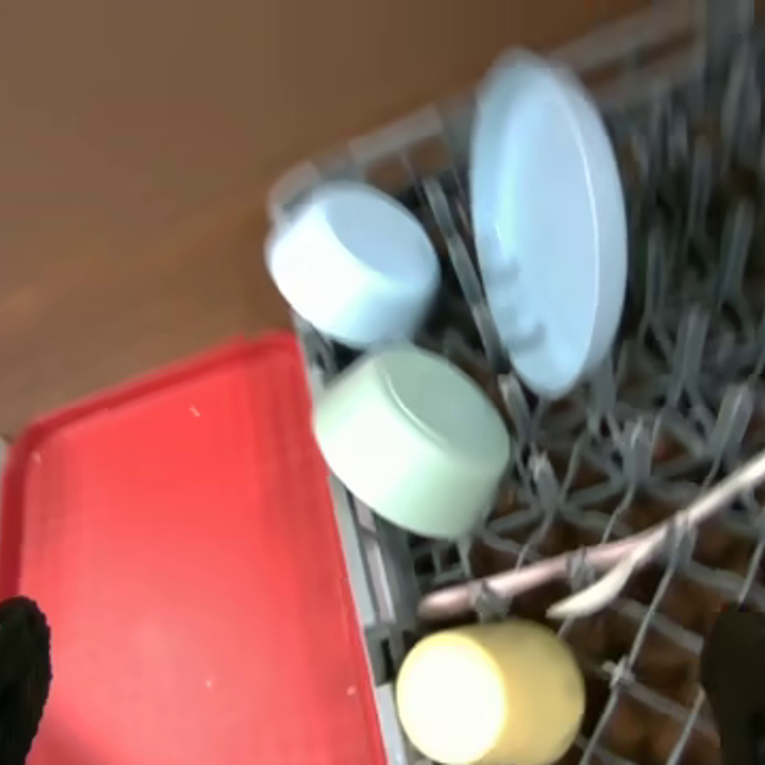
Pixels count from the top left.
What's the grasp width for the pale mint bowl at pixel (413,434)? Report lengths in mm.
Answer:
Approximately 114 mm.
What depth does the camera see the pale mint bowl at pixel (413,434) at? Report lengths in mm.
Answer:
Approximately 356 mm.
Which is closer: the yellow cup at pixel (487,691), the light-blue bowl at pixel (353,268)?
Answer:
The yellow cup.
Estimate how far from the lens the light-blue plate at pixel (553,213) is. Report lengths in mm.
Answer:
Approximately 423 mm.
